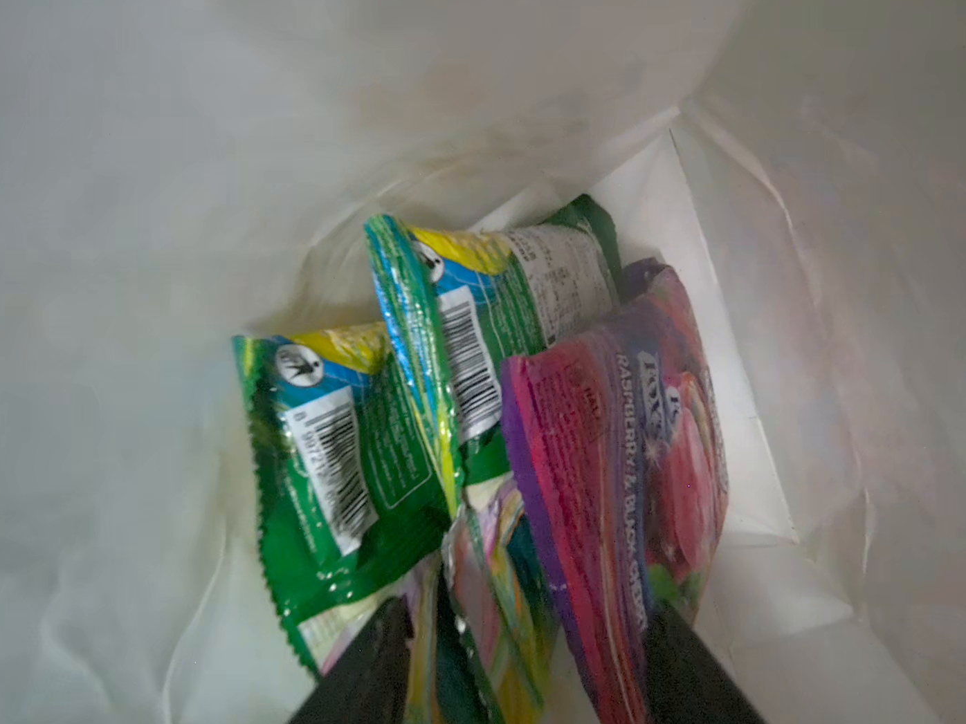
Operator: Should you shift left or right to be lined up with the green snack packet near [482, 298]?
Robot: Left
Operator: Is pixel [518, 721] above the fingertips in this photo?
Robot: No
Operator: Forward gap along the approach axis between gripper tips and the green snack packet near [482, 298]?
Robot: 7.2 centimetres
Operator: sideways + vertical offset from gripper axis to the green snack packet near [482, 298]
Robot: Left 1.7 centimetres, up 3.9 centimetres
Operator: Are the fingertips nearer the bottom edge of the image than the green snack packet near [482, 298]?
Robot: Yes
